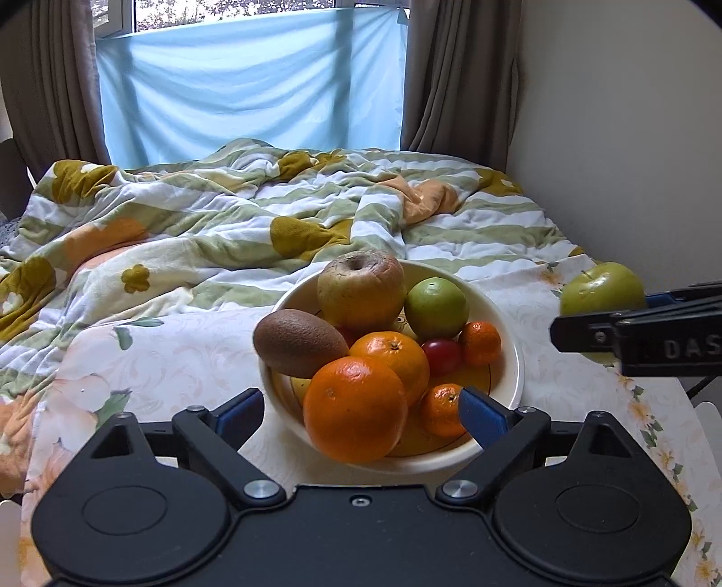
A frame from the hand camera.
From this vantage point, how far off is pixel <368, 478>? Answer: 19.9 centimeters
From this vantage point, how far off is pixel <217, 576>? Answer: 3.7 centimeters
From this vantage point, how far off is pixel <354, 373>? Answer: 16.7 centimeters
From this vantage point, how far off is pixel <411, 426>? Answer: 21.5 centimeters
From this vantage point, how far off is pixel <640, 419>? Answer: 22.3 centimeters
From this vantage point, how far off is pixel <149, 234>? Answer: 67.2 centimeters
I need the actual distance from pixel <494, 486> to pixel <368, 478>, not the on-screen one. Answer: 15.2 centimeters
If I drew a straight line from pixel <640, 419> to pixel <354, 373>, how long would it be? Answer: 27.9 centimeters
